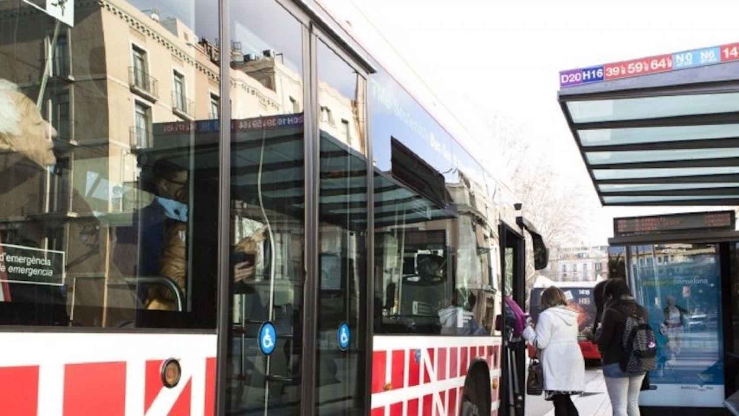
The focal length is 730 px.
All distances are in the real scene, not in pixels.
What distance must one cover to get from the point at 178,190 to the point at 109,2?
59 cm

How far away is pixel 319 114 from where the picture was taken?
3283mm

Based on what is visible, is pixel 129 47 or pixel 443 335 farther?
pixel 443 335

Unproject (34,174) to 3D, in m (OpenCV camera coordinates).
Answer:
(-0.84, -0.08, 1.83)

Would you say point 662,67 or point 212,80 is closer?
point 212,80

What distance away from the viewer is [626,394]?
286 inches

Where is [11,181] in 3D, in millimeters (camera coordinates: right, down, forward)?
(-864, -64, 1768)

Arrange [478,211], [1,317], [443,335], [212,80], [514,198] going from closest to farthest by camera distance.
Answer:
[1,317], [212,80], [443,335], [478,211], [514,198]

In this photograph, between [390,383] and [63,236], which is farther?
[390,383]

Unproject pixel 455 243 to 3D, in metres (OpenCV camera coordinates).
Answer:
(0.64, 0.26, 5.45)

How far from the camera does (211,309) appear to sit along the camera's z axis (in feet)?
7.81

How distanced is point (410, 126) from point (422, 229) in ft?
2.21

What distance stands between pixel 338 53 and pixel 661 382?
7059 mm

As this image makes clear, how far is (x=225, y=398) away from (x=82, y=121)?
101 centimetres

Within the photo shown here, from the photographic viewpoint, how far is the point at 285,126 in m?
3.00

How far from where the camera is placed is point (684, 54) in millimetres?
4988

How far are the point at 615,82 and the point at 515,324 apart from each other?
317cm

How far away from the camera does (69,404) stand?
1771mm

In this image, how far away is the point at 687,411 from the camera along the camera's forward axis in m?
8.73

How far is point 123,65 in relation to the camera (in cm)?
212

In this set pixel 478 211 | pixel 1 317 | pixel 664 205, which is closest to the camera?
pixel 1 317

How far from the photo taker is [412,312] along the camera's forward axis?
14.5ft

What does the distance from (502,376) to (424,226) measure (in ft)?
10.5
